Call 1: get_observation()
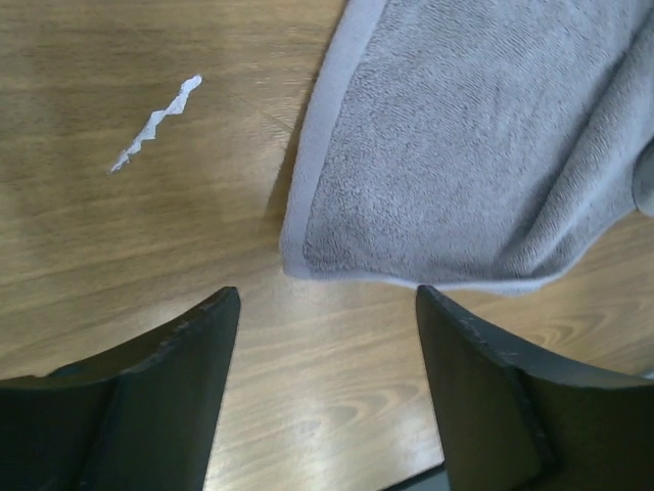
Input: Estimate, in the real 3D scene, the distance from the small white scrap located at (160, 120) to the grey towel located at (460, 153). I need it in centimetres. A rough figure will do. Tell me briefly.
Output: Just about 14 centimeters.
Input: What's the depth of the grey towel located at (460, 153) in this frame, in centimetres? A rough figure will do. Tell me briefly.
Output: Somewhere near 20 centimeters.
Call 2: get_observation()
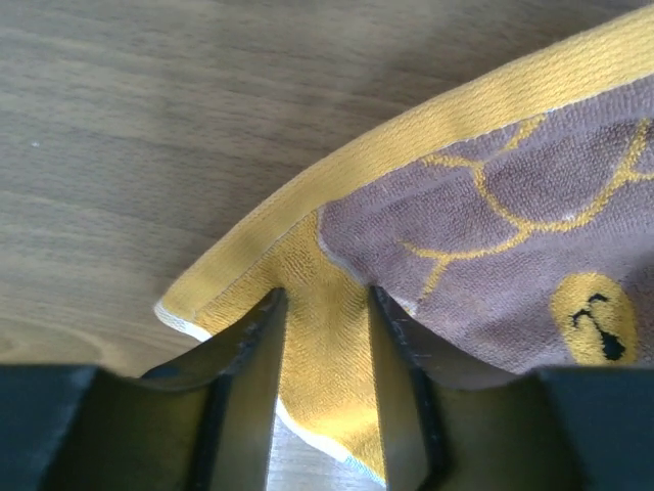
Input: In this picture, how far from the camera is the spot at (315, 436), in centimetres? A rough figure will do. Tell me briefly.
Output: Roughly 17 centimeters from the viewpoint.
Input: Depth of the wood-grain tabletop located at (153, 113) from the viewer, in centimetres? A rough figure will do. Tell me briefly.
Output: It's about 13 centimeters away.
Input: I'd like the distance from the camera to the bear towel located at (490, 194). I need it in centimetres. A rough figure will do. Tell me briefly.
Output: The depth is 13 centimeters.
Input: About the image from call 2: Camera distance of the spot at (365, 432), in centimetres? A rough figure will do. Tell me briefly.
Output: Looks like 17 centimeters.
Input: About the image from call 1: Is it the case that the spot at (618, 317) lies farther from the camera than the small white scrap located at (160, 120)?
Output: yes
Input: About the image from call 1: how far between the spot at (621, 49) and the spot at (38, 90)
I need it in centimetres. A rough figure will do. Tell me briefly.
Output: 29 centimeters or so.
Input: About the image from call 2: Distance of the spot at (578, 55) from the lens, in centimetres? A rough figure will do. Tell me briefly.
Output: Maybe 11 centimeters.
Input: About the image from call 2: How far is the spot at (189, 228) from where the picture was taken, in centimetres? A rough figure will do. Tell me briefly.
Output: Looks like 14 centimeters.
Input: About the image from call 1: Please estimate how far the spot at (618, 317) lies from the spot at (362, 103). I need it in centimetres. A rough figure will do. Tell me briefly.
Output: Approximately 28 centimeters.
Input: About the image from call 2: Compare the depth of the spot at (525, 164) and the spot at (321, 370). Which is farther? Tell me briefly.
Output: The spot at (321, 370) is farther.
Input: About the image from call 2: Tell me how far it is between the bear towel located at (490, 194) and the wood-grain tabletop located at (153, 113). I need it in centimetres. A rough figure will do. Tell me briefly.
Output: I'd say 11 centimeters.
